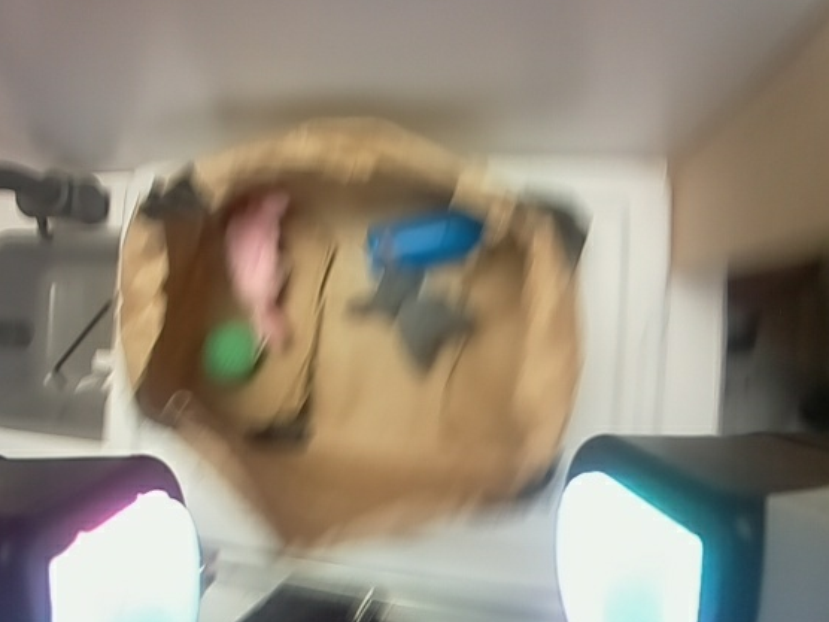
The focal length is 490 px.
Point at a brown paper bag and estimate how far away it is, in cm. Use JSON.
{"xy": [406, 446], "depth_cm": 34.1}
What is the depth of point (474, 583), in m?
0.322
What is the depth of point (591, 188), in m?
0.344
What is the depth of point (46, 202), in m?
0.369
